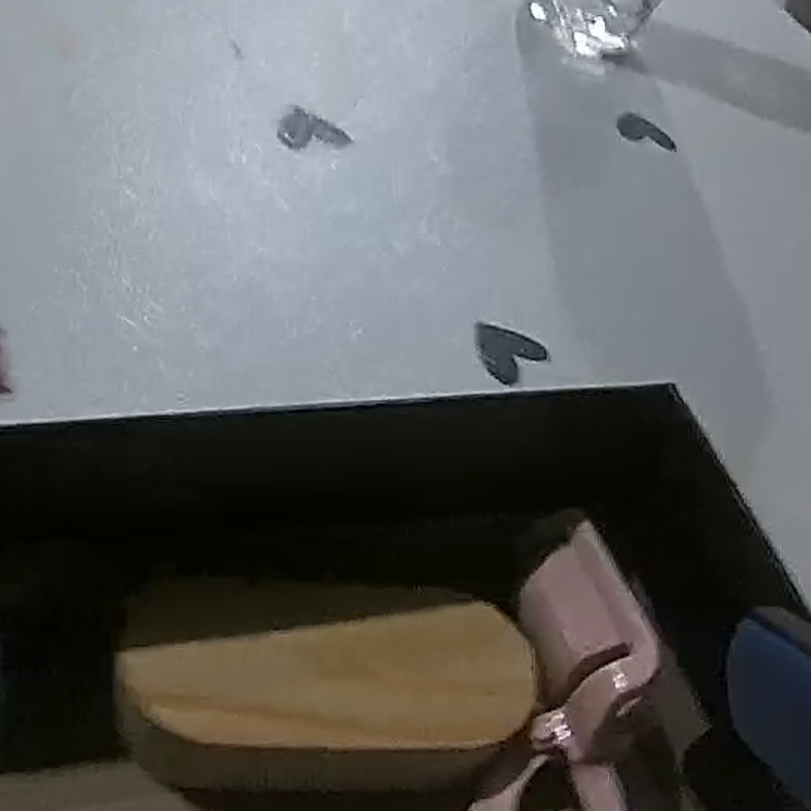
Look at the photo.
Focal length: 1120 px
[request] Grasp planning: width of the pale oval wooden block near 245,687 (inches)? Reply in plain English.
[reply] Roughly 1.7 inches.
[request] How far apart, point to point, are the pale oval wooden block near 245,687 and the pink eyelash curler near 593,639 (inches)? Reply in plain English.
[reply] Around 2.9 inches, point to point.
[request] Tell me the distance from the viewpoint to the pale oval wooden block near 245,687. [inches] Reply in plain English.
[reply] 8.3 inches or so.
